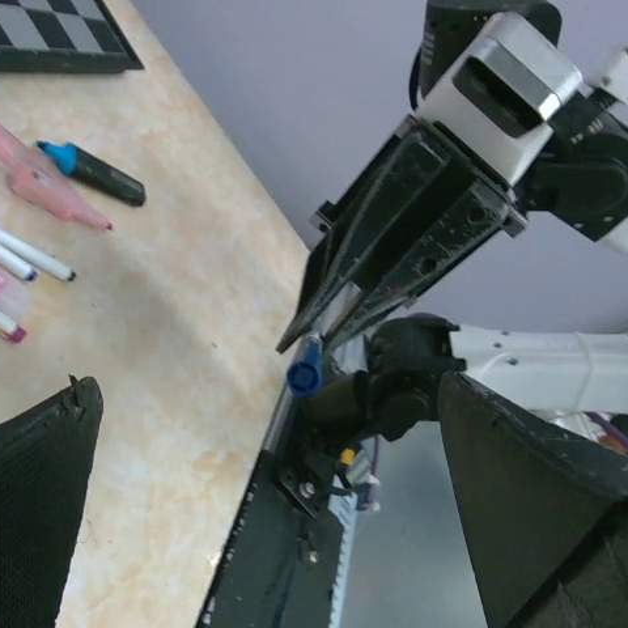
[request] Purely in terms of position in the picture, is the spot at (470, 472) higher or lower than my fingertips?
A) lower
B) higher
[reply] A
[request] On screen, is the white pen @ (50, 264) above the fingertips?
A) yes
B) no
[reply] A
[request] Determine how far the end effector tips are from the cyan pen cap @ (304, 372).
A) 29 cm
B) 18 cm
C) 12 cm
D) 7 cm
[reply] C
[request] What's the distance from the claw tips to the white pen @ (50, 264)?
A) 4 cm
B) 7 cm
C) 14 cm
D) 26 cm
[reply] D
